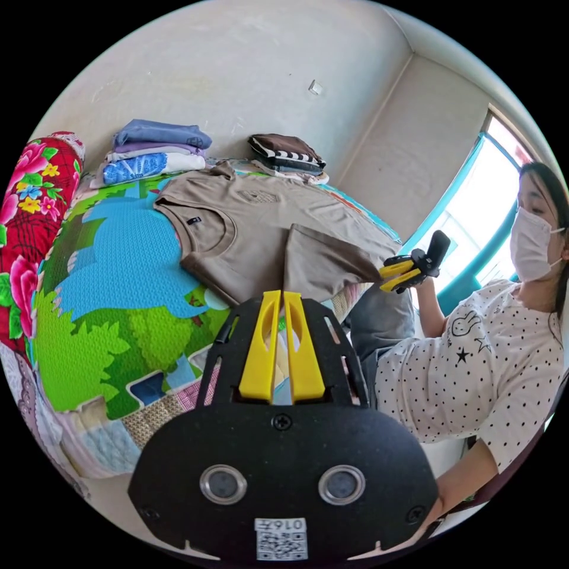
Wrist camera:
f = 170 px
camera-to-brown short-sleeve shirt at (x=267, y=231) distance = 34.8 cm
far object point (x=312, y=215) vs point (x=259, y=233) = point (x=312, y=215)
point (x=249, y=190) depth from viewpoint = 48.6 cm
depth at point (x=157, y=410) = 11.0 cm
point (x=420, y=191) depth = 119.7 cm
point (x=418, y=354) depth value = 32.5 cm
